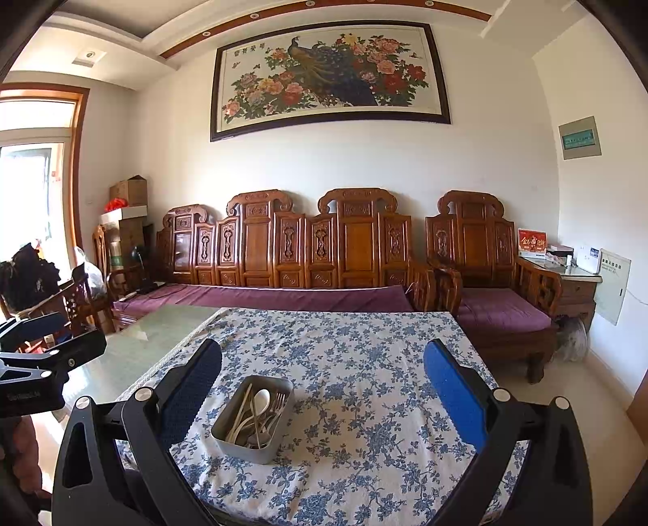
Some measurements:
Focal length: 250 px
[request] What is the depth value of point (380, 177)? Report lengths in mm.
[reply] 1562 mm
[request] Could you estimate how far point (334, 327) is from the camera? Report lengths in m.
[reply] 0.877 m
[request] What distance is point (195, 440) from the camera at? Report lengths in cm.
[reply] 38.2 cm
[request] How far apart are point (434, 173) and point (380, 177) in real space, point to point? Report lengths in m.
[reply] 0.379 m
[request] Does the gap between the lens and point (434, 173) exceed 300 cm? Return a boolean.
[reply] False
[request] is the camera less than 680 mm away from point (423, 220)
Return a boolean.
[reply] False
